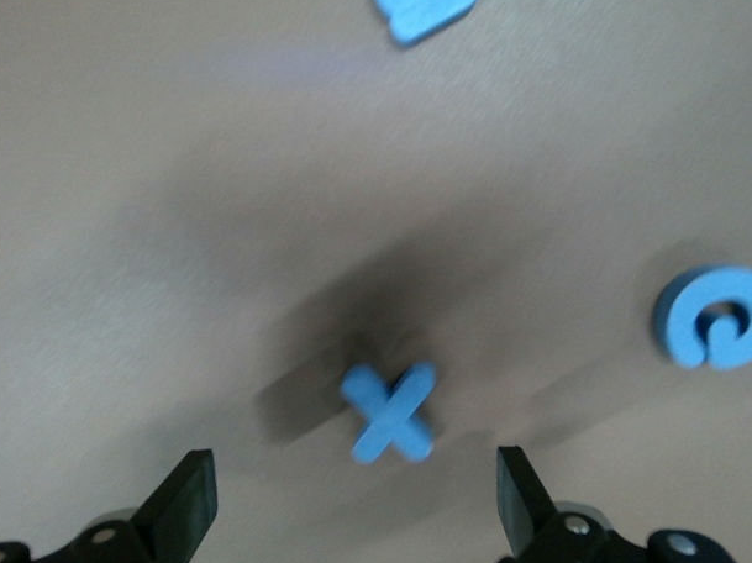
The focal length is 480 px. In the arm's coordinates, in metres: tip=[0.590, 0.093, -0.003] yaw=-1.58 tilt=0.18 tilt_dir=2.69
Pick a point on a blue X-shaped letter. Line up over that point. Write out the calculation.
Blue X-shaped letter: at (395, 426)
Going straight down, the gripper lands at: (357, 454)
Error right in the image ≈ 0.014 m
Error up in the image ≈ 0.014 m
Image right, in the arm's axes = (cos(yaw), sin(yaw)) = (cos(-1.58), sin(-1.58)) = (-0.009, -1.000)
Image up, in the arm's axes = (-sin(yaw), cos(yaw)) = (1.000, -0.009)
Move = error right * image right + error up * image up = 0.014 * (-0.009, -1.000) + 0.014 * (1.000, -0.009) = (0.014, -0.014) m
Target = tip + move = (0.590, 0.093) + (0.014, -0.014) = (0.604, 0.079) m
Distance to move = sqrt(0.014^2 + (-0.014)^2) = 0.01980 m
Lined up already (within 0.02 m)? 0.01980 < 0.02, so yes
